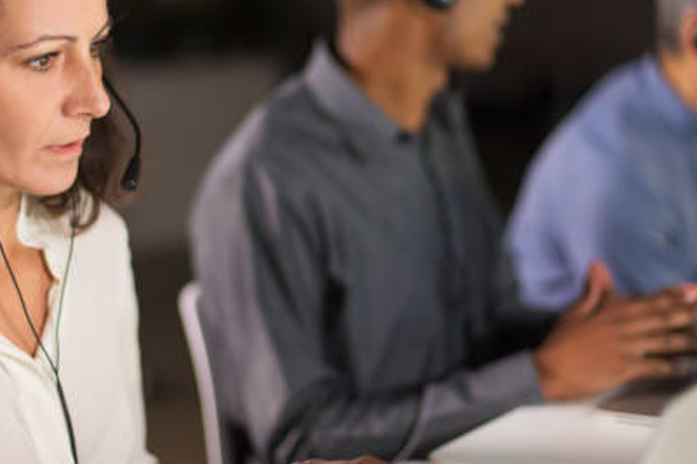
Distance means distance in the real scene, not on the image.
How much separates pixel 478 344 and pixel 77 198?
0.91 meters

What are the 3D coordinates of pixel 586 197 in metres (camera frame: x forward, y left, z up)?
(2.34, -0.49, 0.07)

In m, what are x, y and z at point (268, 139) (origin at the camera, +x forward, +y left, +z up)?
(1.79, 0.13, 0.15)

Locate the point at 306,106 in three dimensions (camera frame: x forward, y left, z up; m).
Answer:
(1.86, 0.07, 0.21)

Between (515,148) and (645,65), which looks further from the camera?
(515,148)

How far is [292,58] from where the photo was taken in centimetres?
632

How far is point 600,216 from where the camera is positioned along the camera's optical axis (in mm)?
2305

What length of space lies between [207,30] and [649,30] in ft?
7.98

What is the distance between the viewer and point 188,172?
19.3 ft

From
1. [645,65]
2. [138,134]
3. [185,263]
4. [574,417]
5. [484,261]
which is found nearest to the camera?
[138,134]

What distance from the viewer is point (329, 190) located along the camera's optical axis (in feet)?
5.85

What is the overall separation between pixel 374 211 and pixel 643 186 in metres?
0.75

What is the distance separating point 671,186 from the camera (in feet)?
7.74

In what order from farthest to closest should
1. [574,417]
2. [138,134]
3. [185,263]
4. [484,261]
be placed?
[185,263] > [484,261] > [574,417] > [138,134]

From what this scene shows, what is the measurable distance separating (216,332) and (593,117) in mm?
1118

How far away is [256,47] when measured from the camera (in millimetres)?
6273

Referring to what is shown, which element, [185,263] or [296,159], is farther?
[185,263]

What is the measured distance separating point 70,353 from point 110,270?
13 cm

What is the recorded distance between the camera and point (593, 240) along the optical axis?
7.55 feet

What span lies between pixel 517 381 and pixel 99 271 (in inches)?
24.5

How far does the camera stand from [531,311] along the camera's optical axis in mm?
2034

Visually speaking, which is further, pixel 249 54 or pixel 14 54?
pixel 249 54

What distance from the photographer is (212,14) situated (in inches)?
243
